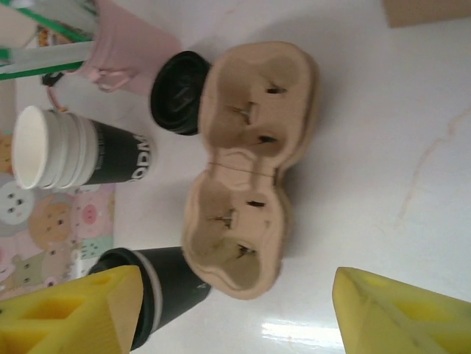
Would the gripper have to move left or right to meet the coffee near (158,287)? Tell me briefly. Measured against the claw, the coffee near (158,287) lies left.
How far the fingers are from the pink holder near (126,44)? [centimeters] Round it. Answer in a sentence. From the fingertips, the distance to the pink holder near (126,44) comes to 31 cm.
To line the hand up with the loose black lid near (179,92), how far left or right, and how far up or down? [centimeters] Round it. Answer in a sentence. To line the gripper up with the loose black lid near (179,92), it should move 7 cm left and 1 cm up.
